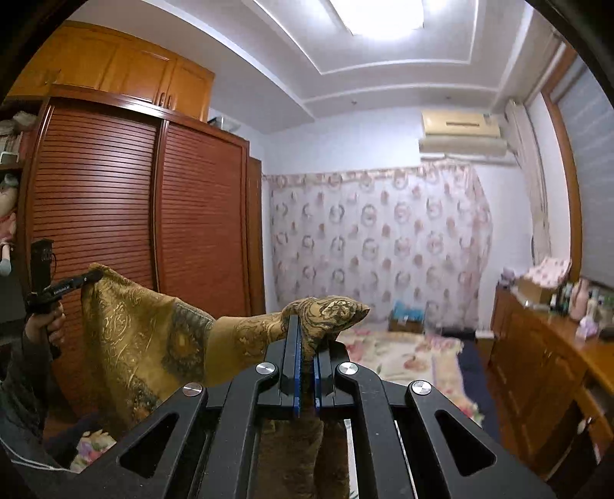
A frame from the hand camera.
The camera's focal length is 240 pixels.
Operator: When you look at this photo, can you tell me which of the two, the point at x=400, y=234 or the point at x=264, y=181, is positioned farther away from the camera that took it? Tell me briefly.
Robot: Farther: the point at x=264, y=181
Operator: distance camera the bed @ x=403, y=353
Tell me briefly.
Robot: 4.6 feet, roughly.
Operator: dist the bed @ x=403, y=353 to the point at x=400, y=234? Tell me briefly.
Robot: About 3.7 feet, straight-line.
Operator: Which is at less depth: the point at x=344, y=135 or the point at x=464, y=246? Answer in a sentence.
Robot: The closer one is the point at x=464, y=246.
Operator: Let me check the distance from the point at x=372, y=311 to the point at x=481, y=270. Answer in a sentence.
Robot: That's roughly 3.8 feet.
